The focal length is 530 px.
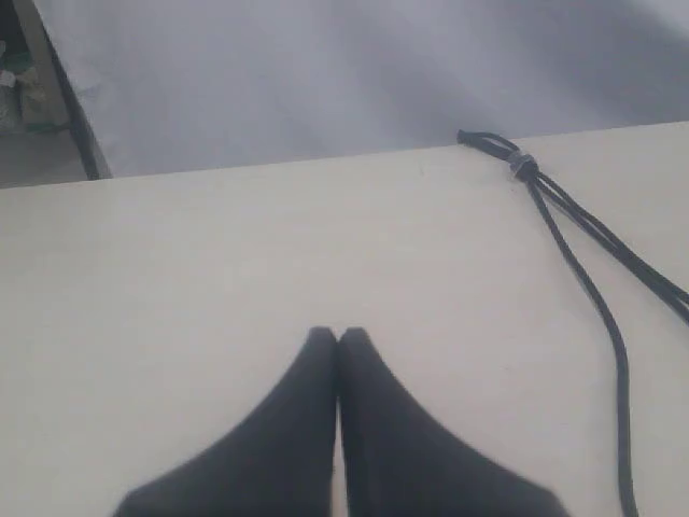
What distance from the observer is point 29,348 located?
0.413m

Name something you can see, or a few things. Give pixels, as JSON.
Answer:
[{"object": "band", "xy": [524, 164]}]

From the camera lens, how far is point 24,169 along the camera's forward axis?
2873 millimetres

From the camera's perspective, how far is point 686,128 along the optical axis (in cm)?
75.8

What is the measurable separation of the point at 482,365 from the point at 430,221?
0.215 meters

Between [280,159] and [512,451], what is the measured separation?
0.797 m

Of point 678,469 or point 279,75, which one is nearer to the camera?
point 678,469

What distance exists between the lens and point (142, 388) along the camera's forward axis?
14.56 inches

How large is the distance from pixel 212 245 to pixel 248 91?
0.507 meters

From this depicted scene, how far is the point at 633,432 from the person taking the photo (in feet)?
1.043

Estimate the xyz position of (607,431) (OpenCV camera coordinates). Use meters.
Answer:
(0.159, 0.117, 0.320)

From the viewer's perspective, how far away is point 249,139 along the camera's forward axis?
3.282 feet

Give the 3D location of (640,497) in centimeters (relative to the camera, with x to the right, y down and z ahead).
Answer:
(15.8, 13.9, 28.4)

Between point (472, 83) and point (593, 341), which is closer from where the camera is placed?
point (593, 341)

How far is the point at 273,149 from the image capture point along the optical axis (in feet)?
3.329

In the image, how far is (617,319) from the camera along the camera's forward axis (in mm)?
405

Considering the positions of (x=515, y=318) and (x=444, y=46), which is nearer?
(x=515, y=318)

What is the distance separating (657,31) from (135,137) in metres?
0.935
